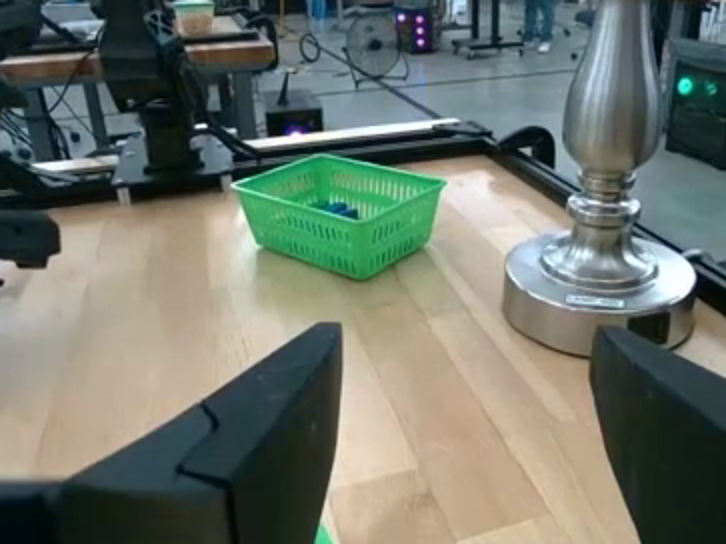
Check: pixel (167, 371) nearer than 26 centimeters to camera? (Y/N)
N
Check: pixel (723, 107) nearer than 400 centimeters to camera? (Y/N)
Y
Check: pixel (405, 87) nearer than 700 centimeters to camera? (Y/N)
Y
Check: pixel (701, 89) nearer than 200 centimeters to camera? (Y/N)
N
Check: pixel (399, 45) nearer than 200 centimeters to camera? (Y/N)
N
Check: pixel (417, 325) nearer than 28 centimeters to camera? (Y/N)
N
